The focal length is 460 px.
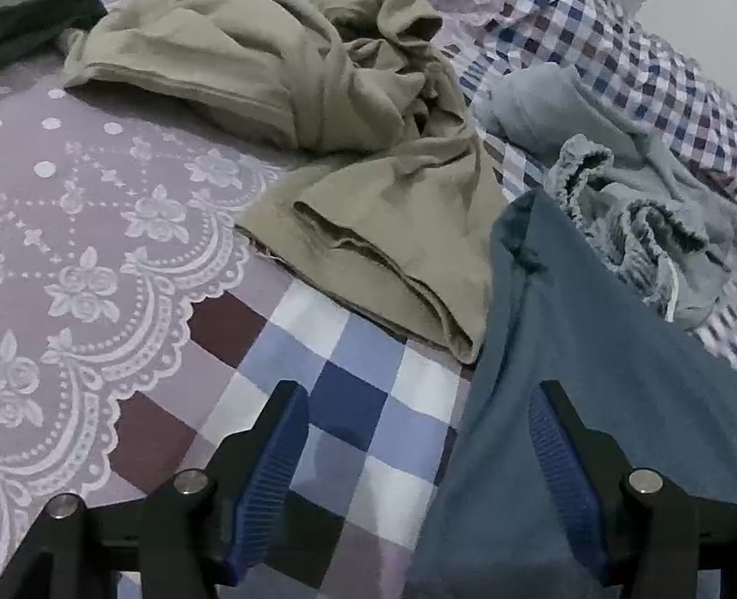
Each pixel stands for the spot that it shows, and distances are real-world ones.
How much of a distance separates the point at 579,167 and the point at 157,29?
0.324 metres

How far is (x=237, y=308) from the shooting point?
0.154 m

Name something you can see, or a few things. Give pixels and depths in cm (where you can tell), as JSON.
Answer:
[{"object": "crumpled khaki garment", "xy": [350, 111], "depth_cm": 20.9}, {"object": "checked bedsheet", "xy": [342, 405], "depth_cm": 15.1}, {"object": "blue garment", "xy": [576, 390]}, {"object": "lilac lace cover", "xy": [10, 277]}]

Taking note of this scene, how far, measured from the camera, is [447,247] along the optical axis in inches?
7.98

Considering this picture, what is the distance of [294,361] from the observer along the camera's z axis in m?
0.153

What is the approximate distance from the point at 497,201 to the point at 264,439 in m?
0.259

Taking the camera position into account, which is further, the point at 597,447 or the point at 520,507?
the point at 520,507

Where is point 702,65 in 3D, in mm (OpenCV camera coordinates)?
(946, -666, 945)

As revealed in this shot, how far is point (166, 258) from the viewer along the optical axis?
0.492 feet

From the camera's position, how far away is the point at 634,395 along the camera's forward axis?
0.650 feet

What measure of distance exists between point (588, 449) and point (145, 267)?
0.141 meters

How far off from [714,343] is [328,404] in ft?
1.384

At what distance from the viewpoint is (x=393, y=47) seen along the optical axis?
0.287 metres

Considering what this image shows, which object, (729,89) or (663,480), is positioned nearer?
(663,480)

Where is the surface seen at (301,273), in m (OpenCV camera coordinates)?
(-0.025, -0.010, 0.171)

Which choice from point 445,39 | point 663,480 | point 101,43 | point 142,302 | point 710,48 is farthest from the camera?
point 710,48

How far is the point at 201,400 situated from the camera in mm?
130

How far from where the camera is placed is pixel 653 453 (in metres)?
0.180
